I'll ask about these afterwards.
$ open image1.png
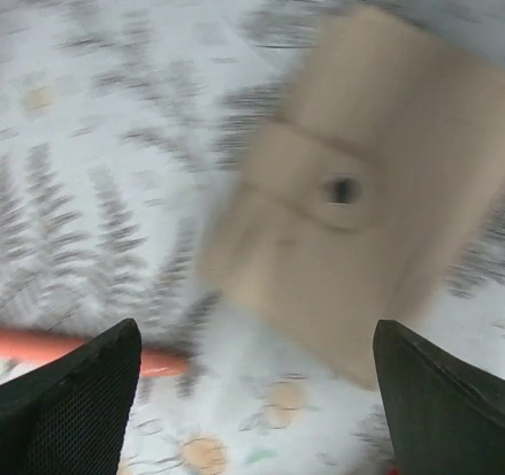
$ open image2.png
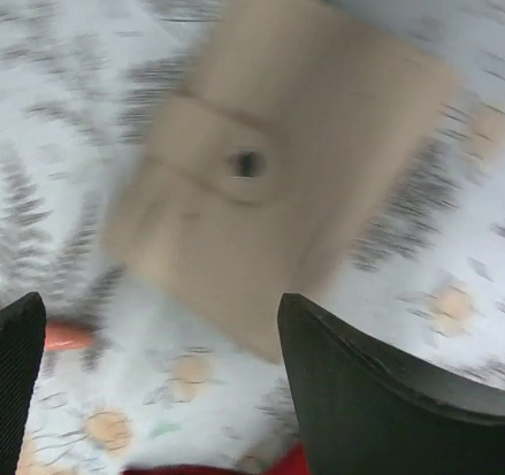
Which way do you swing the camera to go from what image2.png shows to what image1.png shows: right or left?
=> Left.
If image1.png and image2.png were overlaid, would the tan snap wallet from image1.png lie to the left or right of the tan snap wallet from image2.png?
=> Right.
